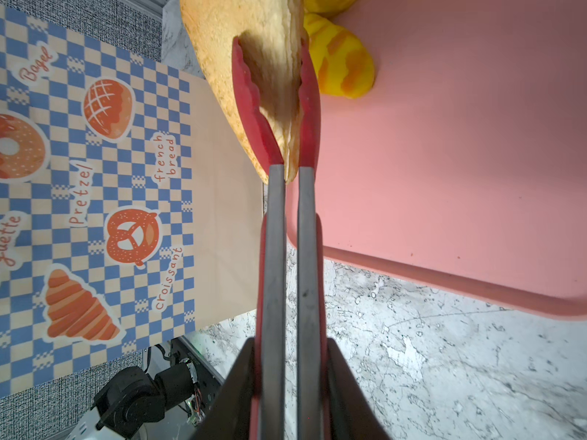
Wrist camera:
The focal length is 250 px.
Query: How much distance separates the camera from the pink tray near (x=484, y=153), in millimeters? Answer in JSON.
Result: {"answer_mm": 184}
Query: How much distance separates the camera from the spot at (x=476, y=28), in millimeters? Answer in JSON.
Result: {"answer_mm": 184}
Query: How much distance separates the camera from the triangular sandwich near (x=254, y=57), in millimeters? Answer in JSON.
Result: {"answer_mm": 115}
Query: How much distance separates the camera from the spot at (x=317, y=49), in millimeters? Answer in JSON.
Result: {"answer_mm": 235}
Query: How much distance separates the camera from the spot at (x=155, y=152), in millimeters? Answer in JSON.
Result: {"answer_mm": 261}
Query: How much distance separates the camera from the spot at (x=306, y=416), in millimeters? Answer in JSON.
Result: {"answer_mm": 70}
